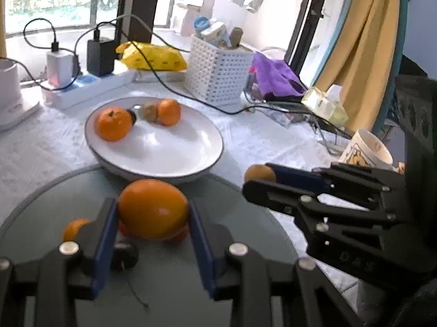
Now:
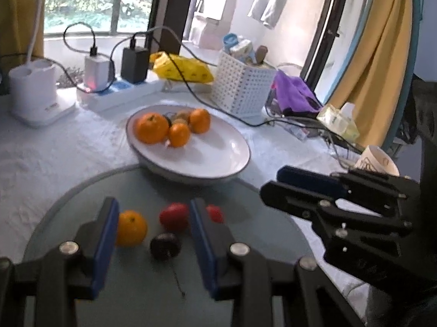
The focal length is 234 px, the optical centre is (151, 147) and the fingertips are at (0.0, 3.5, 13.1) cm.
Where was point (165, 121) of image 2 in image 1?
[128, 115]
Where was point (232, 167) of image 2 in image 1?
[202, 162]
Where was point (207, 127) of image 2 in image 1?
[177, 119]
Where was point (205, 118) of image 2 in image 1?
[174, 109]
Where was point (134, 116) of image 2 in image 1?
[96, 112]
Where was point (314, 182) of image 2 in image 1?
[296, 178]
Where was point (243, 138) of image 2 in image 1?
[217, 129]
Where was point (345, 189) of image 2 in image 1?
[327, 184]
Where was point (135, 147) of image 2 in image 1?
[92, 147]
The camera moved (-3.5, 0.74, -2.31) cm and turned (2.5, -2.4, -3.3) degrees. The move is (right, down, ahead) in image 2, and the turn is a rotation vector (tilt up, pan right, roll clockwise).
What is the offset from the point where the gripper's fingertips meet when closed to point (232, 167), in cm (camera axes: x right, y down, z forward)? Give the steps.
In image 1: (202, 162)
Lens distortion: too large to triangulate
Depth ≈ 30.4 cm
Right of the camera ≈ 11.1 cm
Down from the camera ≈ 2.7 cm
Offset = (right, down, depth) - fingertips = (11.1, 2.7, 30.4) - (0.0, 3.5, 13.1) = (11.1, -0.8, 17.3) cm
Is that point where the fingertips would close? no
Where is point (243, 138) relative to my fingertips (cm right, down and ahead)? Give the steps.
In image 1: (217, 129)
Lens distortion: too large to triangulate
Depth ≈ 33.6 cm
Right of the camera ≈ 14.0 cm
Down from the camera ≈ -1.3 cm
Offset = (right, down, depth) - fingertips = (14.0, -1.3, 33.6) - (0.0, 3.5, 13.1) = (14.0, -4.8, 20.5) cm
Is that point where the fingertips would close? no
